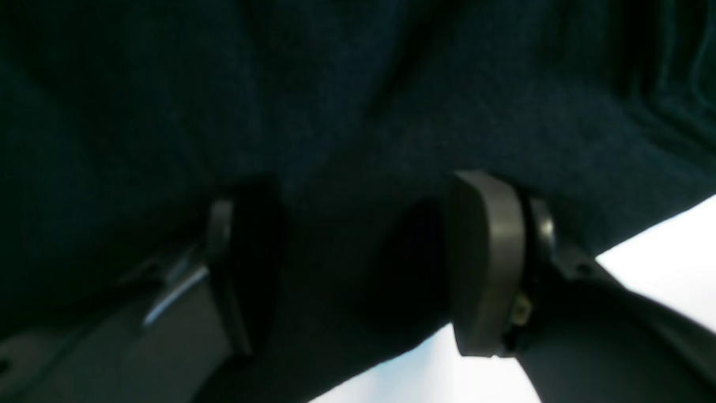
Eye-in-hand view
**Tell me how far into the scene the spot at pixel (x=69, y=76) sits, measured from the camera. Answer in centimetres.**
10.3 centimetres, roughly.

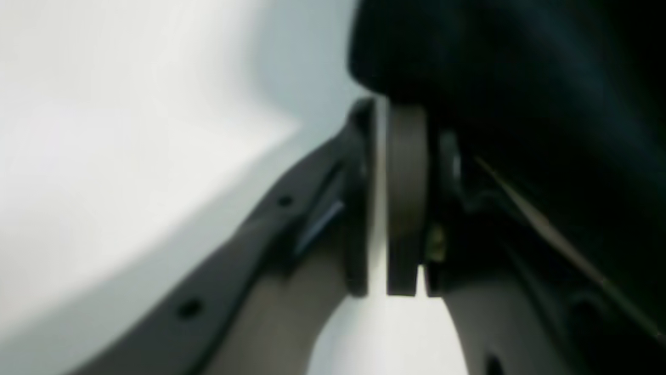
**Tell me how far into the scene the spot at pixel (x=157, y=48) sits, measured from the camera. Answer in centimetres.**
11.2 centimetres, roughly.

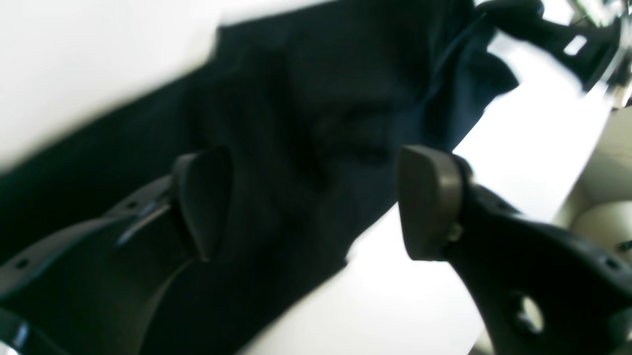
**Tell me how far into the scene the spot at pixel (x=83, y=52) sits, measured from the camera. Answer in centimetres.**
16.0 centimetres, roughly.

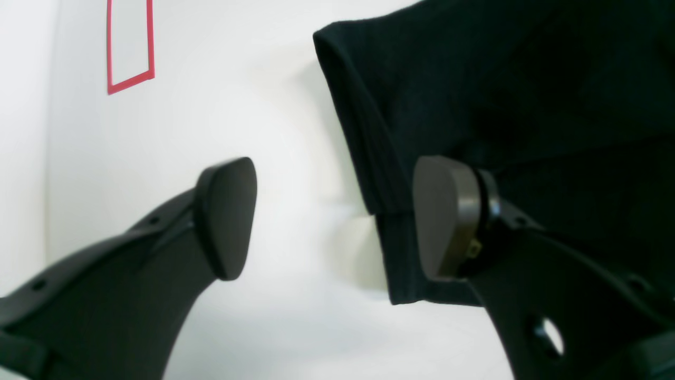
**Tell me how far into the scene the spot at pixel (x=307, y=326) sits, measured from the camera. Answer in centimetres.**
21.0 centimetres, roughly.

